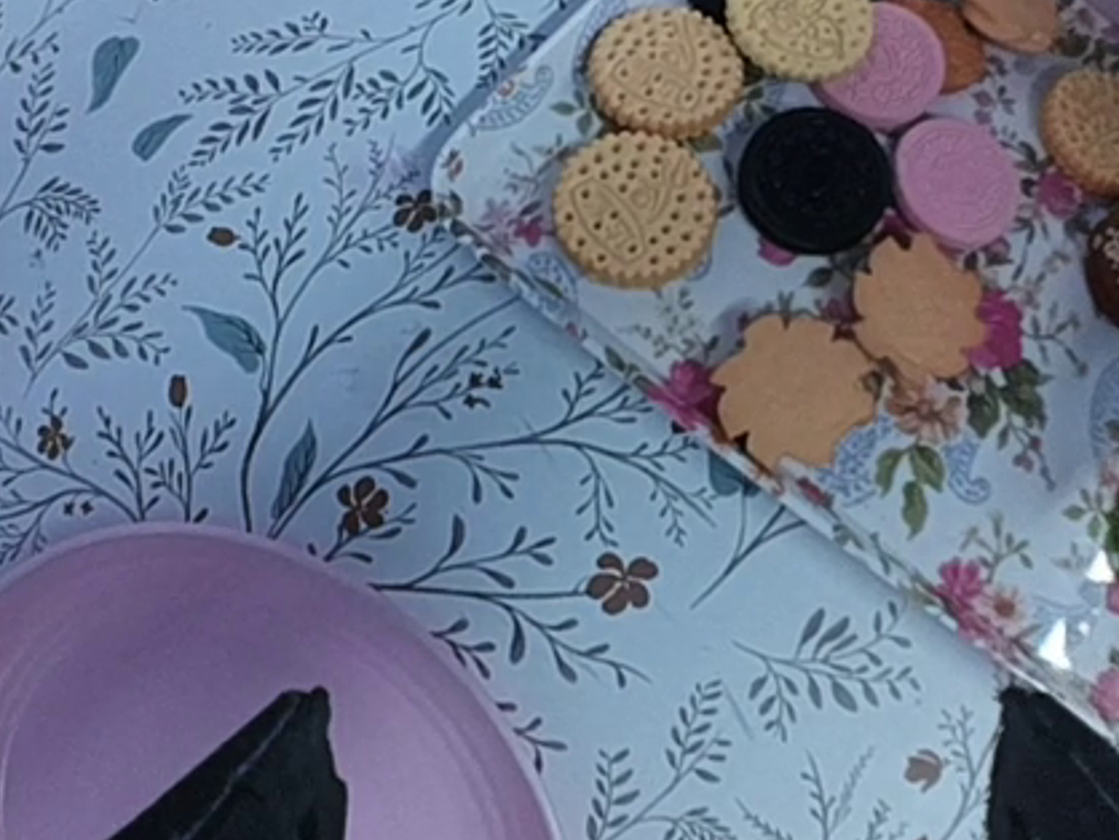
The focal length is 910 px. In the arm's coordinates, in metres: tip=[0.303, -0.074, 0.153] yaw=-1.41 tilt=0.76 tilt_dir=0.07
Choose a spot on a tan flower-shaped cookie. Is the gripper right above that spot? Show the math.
Tan flower-shaped cookie: at (796, 391)
Where the gripper would land: (620, 647)
Error right in the image ≈ 0.047 m
Error up in the image ≈ 0.069 m
Image right, in the arm's axes = (cos(yaw), sin(yaw)) = (cos(-1.41), sin(-1.41)) = (0.160, -0.987)
Image up, in the arm's axes = (-sin(yaw), cos(yaw)) = (0.987, 0.160)
Move = error right × image right + error up × image up = 0.047 × (0.160, -0.987) + 0.069 × (0.987, 0.160) = (0.076, -0.035) m
New position = tip + move = (0.303, -0.074) + (0.076, -0.035) = (0.379, -0.109) m
Length of the move = √(0.076² + (-0.035)²) = 0.084 m
Lined up (within 0.02 m)? 0.084 ≥ 0.02, so no
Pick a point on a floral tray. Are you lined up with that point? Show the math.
Floral tray: at (981, 485)
Where the gripper would land: (620, 647)
Error right in the image ≈ 0.106 m
Error up in the image ≈ 0.044 m
Image right, in the arm's axes = (cos(yaw), sin(yaw)) = (cos(-1.41), sin(-1.41)) = (0.160, -0.987)
Image up, in the arm's axes = (-sin(yaw), cos(yaw)) = (0.987, 0.160)
Move = error right × image right + error up × image up = 0.106 × (0.160, -0.987) + 0.044 × (0.987, 0.160) = (0.060, -0.098) m
New position = tip + move = (0.303, -0.074) + (0.060, -0.098) = (0.363, -0.172) m
Length of the move = √(0.060² + (-0.098)²) = 0.115 m
Lined up (within 0.02 m)? 0.115 ≥ 0.02, so no
